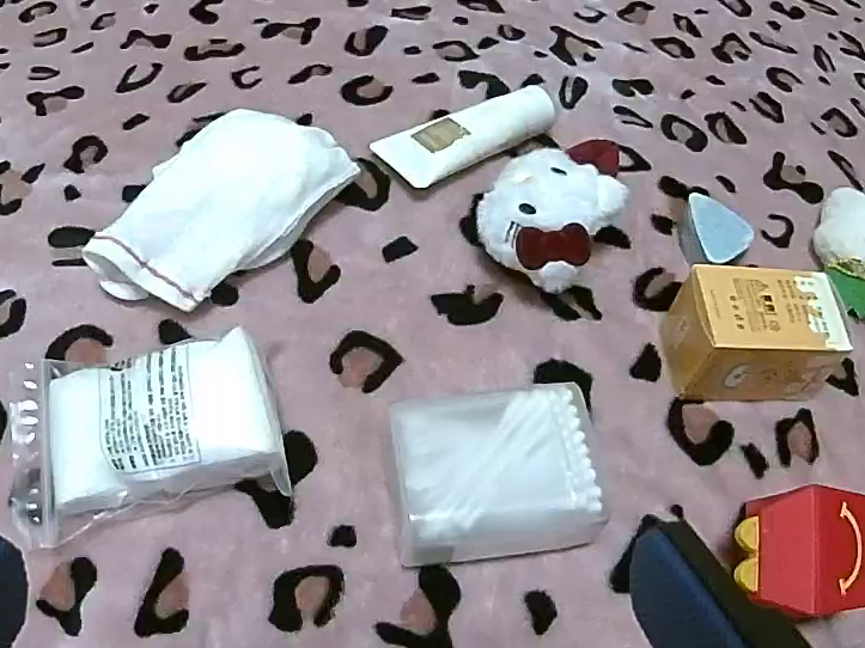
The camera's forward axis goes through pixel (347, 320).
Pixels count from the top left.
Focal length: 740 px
where is the Hello Kitty plush relative to the camera? answer as x, y, z in centimeters, using x right, y down, z forward. Answer: 9.8, -4.6, 31.9
Where would the cream tube be in the camera's coordinate system (x right, y down, z forward)? Give x, y, z in centimeters. Answer: 6.9, -9.8, 37.4
Where in 3D space is the bagged white pack, relative to the camera? Use the camera axes x right, y down, z forward and give the answer in centimeters. Answer: -7.0, 4.0, 27.1
